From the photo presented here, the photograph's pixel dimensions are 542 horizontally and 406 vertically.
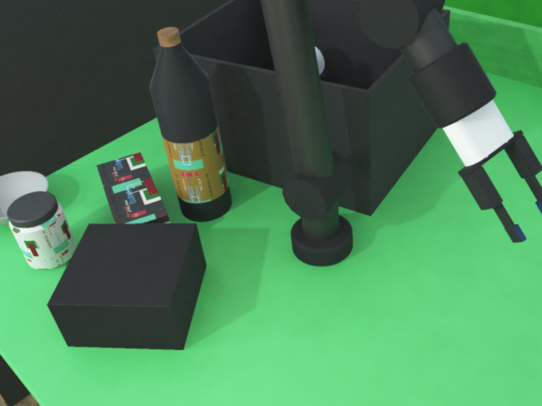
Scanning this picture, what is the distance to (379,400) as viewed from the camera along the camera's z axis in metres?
0.719

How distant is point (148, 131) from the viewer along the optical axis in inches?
49.15

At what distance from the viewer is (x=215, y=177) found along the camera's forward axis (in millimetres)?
965

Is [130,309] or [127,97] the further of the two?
[127,97]

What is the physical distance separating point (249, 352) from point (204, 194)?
0.284 m

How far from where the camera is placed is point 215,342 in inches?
31.91

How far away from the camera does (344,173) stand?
0.843m

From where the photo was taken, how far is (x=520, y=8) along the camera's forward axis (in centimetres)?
193.0

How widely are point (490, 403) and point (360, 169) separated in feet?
1.237

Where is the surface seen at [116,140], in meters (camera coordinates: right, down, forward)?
(-0.311, -0.127, 1.236)

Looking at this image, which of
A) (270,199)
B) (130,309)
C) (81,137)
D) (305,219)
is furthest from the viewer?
(81,137)

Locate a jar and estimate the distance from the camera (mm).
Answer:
(41, 230), 905 mm

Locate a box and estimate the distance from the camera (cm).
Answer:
(130,287), 78.5 cm

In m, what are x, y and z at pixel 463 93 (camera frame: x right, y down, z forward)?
(0.203, -0.115, 0.648)

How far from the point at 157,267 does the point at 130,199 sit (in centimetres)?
19.1

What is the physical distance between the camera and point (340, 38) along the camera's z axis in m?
1.162

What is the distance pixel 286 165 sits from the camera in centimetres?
101.3

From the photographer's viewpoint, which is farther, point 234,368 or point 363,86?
point 363,86

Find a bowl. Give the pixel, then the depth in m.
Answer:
(4, 195), 1.105 m

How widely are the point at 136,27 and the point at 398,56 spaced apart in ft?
2.352
